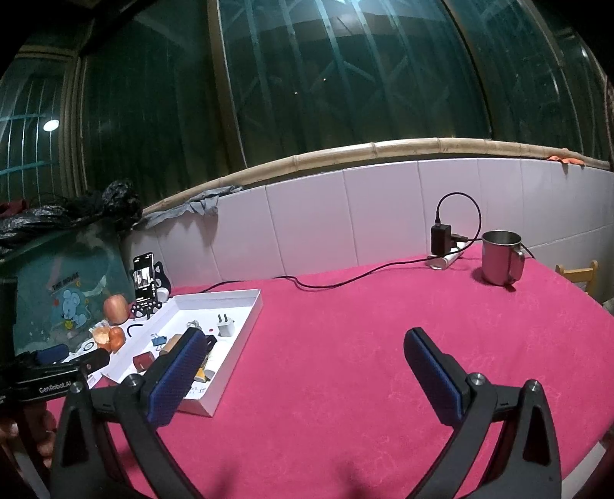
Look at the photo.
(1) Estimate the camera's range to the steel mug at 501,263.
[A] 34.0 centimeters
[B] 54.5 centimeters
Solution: A
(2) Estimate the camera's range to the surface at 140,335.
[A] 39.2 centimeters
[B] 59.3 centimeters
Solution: A
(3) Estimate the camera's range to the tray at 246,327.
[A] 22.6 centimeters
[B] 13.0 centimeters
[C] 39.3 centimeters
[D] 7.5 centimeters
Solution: C
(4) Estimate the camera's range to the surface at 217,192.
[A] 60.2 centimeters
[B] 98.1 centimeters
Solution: A
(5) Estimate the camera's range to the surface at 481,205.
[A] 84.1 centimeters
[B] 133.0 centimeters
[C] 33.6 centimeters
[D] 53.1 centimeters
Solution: D
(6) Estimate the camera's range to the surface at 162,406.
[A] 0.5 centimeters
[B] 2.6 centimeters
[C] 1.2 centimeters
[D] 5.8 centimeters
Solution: D
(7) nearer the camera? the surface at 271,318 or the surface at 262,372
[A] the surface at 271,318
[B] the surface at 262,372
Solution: B
